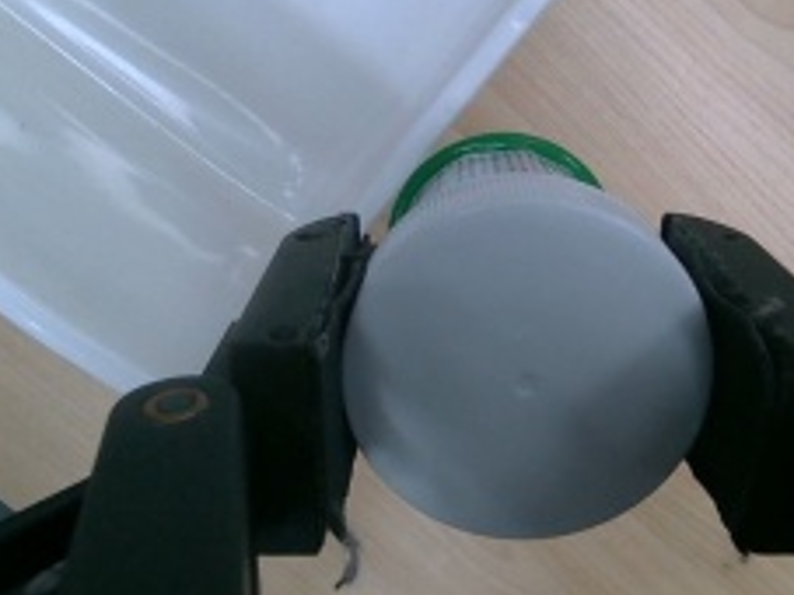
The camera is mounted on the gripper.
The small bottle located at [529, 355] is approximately 4 cm in width.
